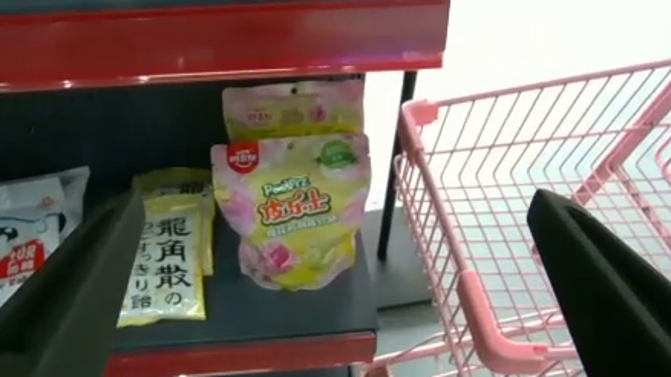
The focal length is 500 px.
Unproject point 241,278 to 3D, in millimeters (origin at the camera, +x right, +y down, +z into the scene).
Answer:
(-120, 114, 626)

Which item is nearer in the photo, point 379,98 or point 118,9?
point 118,9

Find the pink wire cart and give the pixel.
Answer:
(480, 336)

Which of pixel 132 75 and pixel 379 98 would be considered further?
pixel 379 98

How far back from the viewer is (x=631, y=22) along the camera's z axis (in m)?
2.18

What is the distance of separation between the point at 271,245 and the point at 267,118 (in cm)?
15.0

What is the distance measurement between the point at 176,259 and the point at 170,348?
0.11 metres

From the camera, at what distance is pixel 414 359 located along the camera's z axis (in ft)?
3.22

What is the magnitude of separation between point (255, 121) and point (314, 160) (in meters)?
0.10

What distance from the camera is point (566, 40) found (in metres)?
2.08

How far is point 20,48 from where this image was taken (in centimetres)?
26.6

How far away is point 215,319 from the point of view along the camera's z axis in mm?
585

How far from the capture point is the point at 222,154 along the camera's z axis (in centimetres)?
52.1

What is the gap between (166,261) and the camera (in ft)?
2.00

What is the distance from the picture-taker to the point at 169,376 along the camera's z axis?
1.868 ft

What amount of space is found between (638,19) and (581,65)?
448mm

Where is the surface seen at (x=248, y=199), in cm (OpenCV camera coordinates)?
(-9.3, 1.3, 53.3)

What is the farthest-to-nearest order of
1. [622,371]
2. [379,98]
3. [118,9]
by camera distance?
[379,98] > [118,9] > [622,371]
